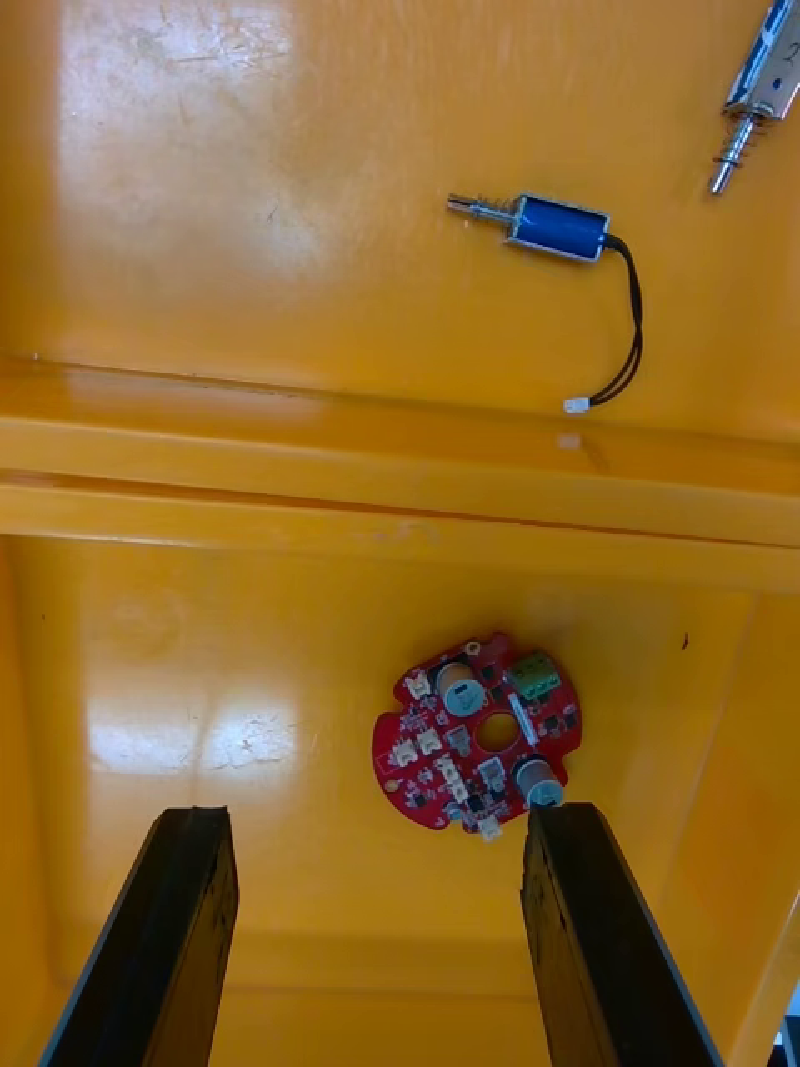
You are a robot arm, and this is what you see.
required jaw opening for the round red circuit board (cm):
9.0
